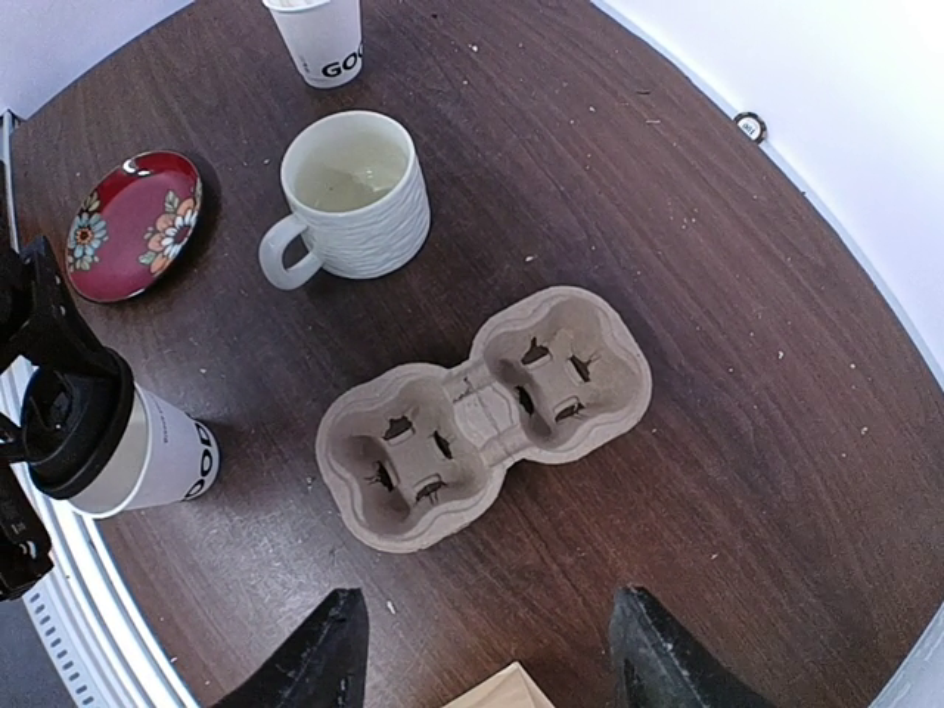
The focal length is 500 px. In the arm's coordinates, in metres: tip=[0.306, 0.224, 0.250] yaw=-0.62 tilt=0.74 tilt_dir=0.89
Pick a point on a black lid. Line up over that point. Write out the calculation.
Black lid: at (74, 419)
Going straight down, the gripper lands at: (470, 546)
Offset right in the picture ~ -0.194 m
Offset up in the picture ~ 0.053 m
Picture right, in the arm's axes = (cos(yaw), sin(yaw)) = (cos(-0.62), sin(-0.62)) = (0.814, -0.581)
Picture up, in the arm's axes = (-sin(yaw), cos(yaw)) = (0.581, 0.814)
Move = offset right * picture right + offset up * picture up = -0.194 * (0.814, -0.581) + 0.053 * (0.581, 0.814) = (-0.127, 0.156) m
New position = tip + move = (0.306, 0.224) + (-0.127, 0.156) = (0.179, 0.380) m
Length of the move = sqrt((-0.127)**2 + 0.156**2) = 0.201 m
Lined up already (within 0.02 m)? 0.201 >= 0.02, so no
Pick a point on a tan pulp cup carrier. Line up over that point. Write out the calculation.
Tan pulp cup carrier: at (418, 446)
Going straight down, the gripper lands at: (470, 546)
Offset right in the picture ~ -0.034 m
Offset up in the picture ~ 0.069 m
Picture right, in the arm's axes = (cos(yaw), sin(yaw)) = (cos(-0.62), sin(-0.62)) = (0.814, -0.581)
Picture up, in the arm's axes = (-sin(yaw), cos(yaw)) = (0.581, 0.814)
Move = offset right * picture right + offset up * picture up = -0.034 * (0.814, -0.581) + 0.069 * (0.581, 0.814) = (0.012, 0.076) m
New position = tip + move = (0.306, 0.224) + (0.012, 0.076) = (0.318, 0.300) m
Length of the move = sqrt(0.012**2 + 0.076**2) = 0.077 m
Lined up already (within 0.02 m)? 0.077 >= 0.02, so no
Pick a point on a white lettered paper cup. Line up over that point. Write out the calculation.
White lettered paper cup: at (319, 30)
Going straight down, the gripper lands at: (470, 546)
Offset right in the picture ~ -0.127 m
Offset up in the picture ~ 0.396 m
Picture right, in the arm's axes = (cos(yaw), sin(yaw)) = (cos(-0.62), sin(-0.62)) = (0.814, -0.581)
Picture up, in the arm's axes = (-sin(yaw), cos(yaw)) = (0.581, 0.814)
Move = offset right * picture right + offset up * picture up = -0.127 * (0.814, -0.581) + 0.396 * (0.581, 0.814) = (0.127, 0.396) m
New position = tip + move = (0.306, 0.224) + (0.127, 0.396) = (0.433, 0.620) m
Length of the move = sqrt(0.127**2 + 0.396**2) = 0.416 m
Lined up already (within 0.02 m)? 0.416 >= 0.02, so no
